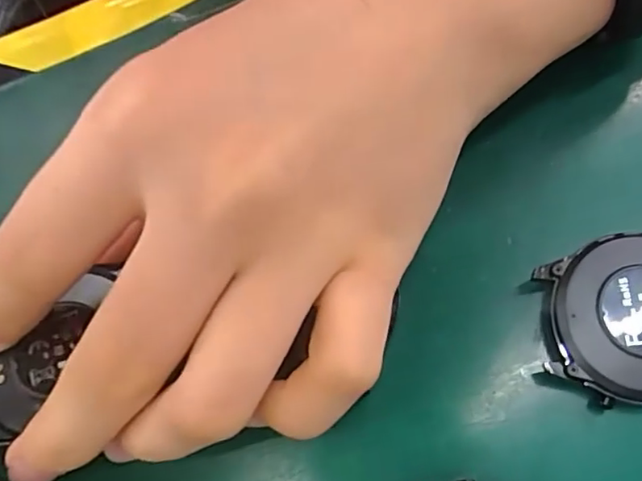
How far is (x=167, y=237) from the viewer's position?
0.379 ft

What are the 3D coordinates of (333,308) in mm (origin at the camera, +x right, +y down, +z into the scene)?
(4, 15, 121)

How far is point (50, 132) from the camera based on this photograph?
208 mm

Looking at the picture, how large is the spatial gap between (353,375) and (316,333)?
13mm

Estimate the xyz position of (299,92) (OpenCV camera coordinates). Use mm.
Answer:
(-3, -29, 120)

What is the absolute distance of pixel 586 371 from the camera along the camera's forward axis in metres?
0.13

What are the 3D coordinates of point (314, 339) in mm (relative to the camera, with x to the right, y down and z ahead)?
(0, 21, 121)

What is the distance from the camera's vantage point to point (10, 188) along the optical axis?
207 mm

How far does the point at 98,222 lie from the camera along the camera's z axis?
0.13m

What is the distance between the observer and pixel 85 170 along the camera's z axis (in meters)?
0.12

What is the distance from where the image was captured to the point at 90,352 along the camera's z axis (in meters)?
0.12

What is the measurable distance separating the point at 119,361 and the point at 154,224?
28mm

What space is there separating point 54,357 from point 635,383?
14.3 centimetres

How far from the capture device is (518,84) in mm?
149

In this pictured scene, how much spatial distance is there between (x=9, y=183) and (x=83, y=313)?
7.0cm

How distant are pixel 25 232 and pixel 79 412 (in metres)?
0.04

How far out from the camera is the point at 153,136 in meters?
0.11
